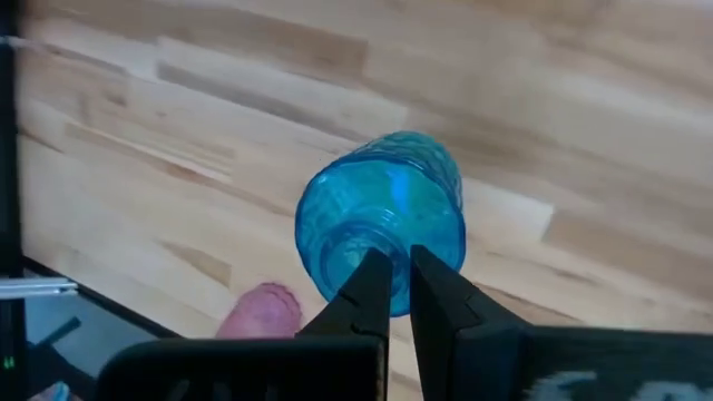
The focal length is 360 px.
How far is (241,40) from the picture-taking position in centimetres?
35.4

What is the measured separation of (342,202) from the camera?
11.6cm

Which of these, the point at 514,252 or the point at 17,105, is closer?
the point at 514,252

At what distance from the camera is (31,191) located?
1.651 feet

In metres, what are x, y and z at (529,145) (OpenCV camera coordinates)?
(0.137, -0.046, 0.297)

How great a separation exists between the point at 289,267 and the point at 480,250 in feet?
0.666

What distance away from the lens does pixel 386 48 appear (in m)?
0.314

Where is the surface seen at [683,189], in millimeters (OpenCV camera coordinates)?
(242, -9, 272)

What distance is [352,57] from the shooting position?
12.79 inches

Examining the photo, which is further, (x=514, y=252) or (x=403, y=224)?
(x=514, y=252)

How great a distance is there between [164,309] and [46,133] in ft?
0.909

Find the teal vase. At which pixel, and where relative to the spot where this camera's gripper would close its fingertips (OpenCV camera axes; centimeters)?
(382,223), offset (-0.5, -1.2, 0.1)

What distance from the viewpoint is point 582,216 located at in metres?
0.298

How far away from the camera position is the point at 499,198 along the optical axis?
31.4cm

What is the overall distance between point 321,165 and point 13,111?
44.2 centimetres

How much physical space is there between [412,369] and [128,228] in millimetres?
390

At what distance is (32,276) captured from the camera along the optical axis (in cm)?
54.8

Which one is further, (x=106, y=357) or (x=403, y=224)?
(x=106, y=357)
